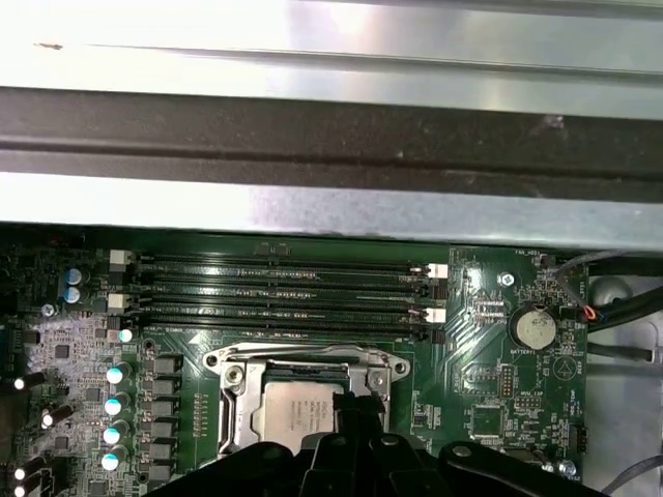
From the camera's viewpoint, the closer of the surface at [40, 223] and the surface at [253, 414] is the surface at [40, 223].
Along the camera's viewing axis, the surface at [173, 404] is 7.8 inches out.
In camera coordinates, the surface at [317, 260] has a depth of 8.0 inches.
